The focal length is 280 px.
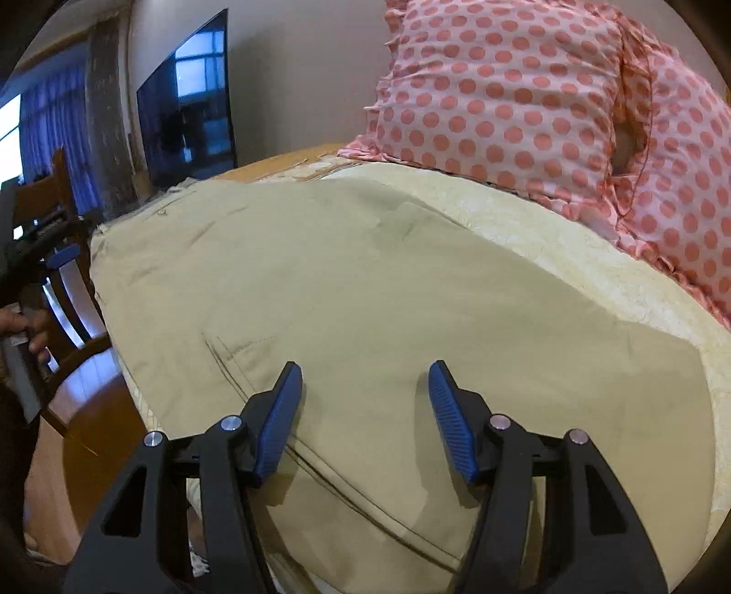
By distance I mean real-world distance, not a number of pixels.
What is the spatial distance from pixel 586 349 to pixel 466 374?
0.270ft

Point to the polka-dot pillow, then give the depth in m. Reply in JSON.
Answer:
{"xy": [526, 101], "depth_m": 0.286}

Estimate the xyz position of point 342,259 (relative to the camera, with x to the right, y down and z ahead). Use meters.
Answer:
(-0.015, -0.026, 0.187)

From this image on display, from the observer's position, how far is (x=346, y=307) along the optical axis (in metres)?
0.153

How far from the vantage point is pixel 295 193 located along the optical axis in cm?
28.0

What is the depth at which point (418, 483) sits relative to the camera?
0.275 ft

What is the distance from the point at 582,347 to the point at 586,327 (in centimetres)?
1.8

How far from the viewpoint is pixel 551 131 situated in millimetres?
283

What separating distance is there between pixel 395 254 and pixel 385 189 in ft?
0.346

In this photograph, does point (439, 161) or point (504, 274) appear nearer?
point (504, 274)

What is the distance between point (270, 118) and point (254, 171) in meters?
0.482

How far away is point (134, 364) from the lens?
117 mm

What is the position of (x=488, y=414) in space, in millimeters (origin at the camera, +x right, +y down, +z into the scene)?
(40, 37, 79)

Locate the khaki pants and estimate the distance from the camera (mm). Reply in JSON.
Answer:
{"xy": [366, 283], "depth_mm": 167}

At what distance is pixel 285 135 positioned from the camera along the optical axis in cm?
75.9

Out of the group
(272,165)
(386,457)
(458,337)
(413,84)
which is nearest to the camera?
(386,457)

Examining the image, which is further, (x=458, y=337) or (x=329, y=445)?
(x=458, y=337)

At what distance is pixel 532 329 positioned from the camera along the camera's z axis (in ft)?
0.447

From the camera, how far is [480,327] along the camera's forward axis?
140mm
